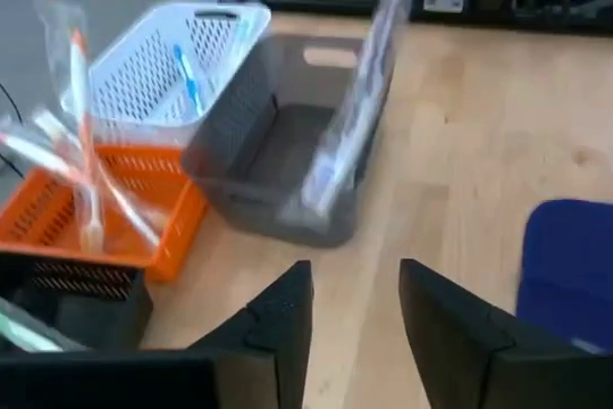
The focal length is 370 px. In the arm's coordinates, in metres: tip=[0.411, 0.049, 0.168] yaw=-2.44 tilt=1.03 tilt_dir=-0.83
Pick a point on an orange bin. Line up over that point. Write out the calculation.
Orange bin: pixel (33, 228)
Spot straight below the gripper: (353, 398)
Error right in the image ≈ -0.268 m
Error up in the image ≈ 0.127 m
Image right, in the arm's axes = (cos(yaw), sin(yaw)) = (cos(-2.44), sin(-2.44)) = (-0.764, -0.645)
Image up, in the arm's axes = (-sin(yaw), cos(yaw)) = (0.645, -0.764)
Move = error right × image right + error up × image up = -0.268 × (-0.764, -0.645) + 0.127 × (0.645, -0.764) = (0.287, 0.076) m
Target = tip + move = (0.411, 0.049) + (0.287, 0.076) = (0.698, 0.125) m
Length of the move = √(0.287² + 0.076²) = 0.297 m
Lined up before moving (within 0.02 m)? 0.297 ≥ 0.02, so no
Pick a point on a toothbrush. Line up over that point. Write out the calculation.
Toothbrush: pixel (91, 231)
Spot straight below the gripper: (353, 398)
Error right in the image ≈ -0.212 m
Error up in the image ≈ 0.121 m
Image right, in the arm's axes = (cos(yaw), sin(yaw)) = (cos(-2.44), sin(-2.44)) = (-0.764, -0.645)
Image up, in the arm's axes = (-sin(yaw), cos(yaw)) = (0.645, -0.764)
Move = error right × image right + error up × image up = -0.212 × (-0.764, -0.645) + 0.121 × (0.645, -0.764) = (0.240, 0.044) m
Target = tip + move = (0.411, 0.049) + (0.240, 0.044) = (0.651, 0.093) m
Length of the move = √(0.240² + 0.044²) = 0.244 m
Lined up before moving (within 0.02 m)? 0.244 ≥ 0.02, so no
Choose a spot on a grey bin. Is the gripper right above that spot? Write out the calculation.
Grey bin: pixel (250, 149)
Spot straight below the gripper: (353, 398)
Error right in the image ≈ -0.093 m
Error up in the image ≈ 0.229 m
Image right, in the arm's axes = (cos(yaw), sin(yaw)) = (cos(-2.44), sin(-2.44)) = (-0.764, -0.645)
Image up, in the arm's axes = (-sin(yaw), cos(yaw)) = (0.645, -0.764)
Move = error right × image right + error up × image up = -0.093 × (-0.764, -0.645) + 0.229 × (0.645, -0.764) = (0.219, -0.115) m
Target = tip + move = (0.411, 0.049) + (0.219, -0.115) = (0.630, -0.066) m
Length of the move = √(0.219² + (-0.115)²) = 0.247 m
Lined up (within 0.02 m)? 0.247 ≥ 0.02, so no
